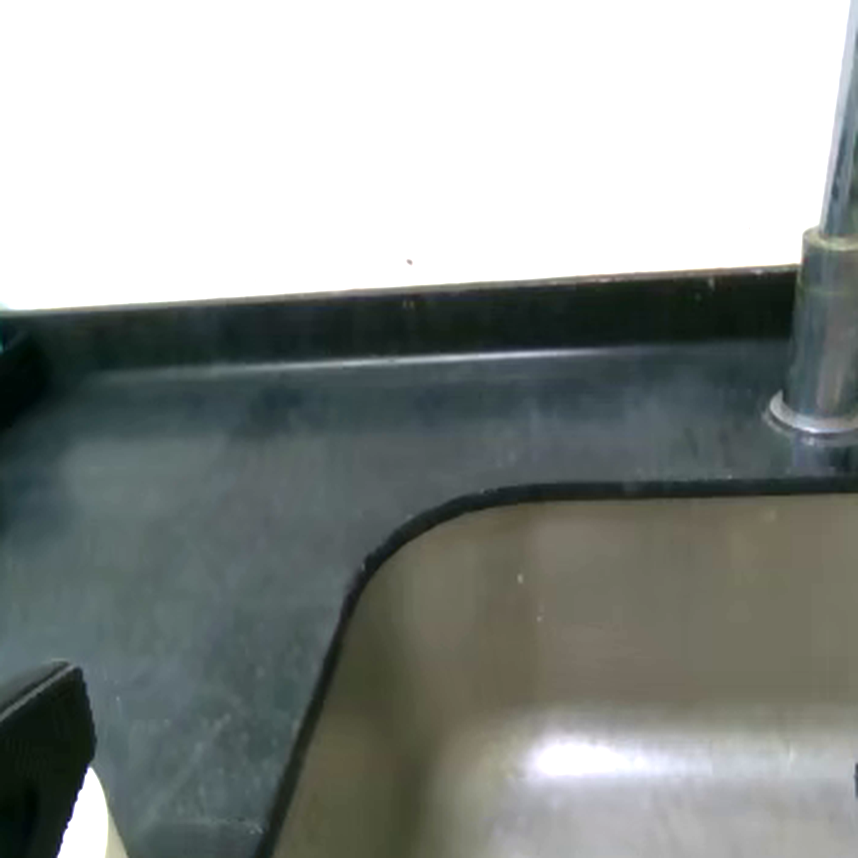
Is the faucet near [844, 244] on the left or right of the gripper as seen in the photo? Right.
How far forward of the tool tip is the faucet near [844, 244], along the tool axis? 284 mm.
